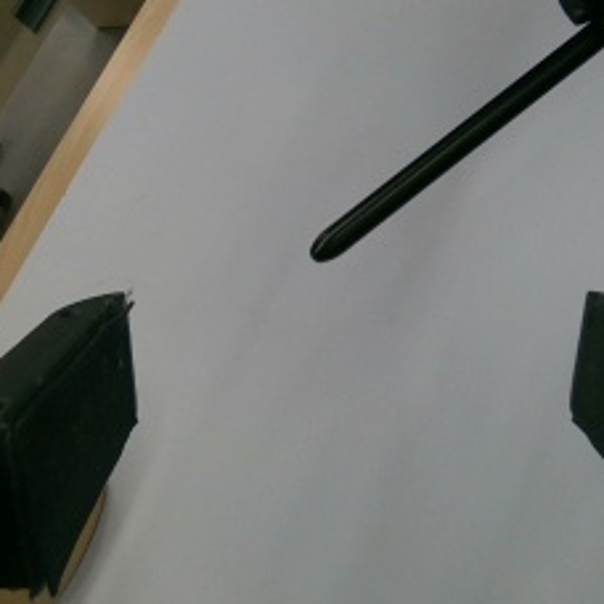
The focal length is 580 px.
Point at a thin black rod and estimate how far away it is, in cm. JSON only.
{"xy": [592, 38], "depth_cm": 11.1}
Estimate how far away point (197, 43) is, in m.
0.420
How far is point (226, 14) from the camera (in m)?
0.415
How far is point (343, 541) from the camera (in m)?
0.216
